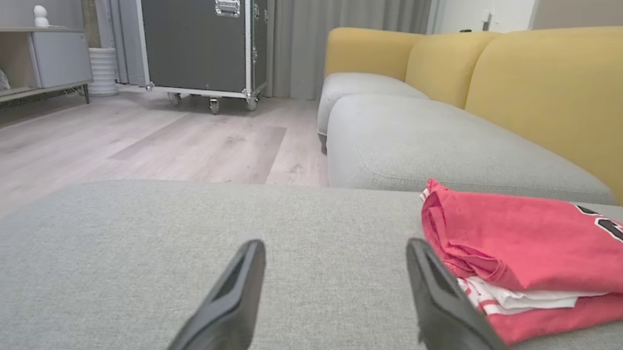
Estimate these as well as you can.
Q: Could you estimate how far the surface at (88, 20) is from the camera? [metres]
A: About 2.93 metres.
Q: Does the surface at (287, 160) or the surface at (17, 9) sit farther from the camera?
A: The surface at (17, 9).
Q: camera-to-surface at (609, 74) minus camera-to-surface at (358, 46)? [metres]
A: About -1.93 metres.
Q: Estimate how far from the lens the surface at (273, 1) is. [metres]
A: About 3.46 metres.
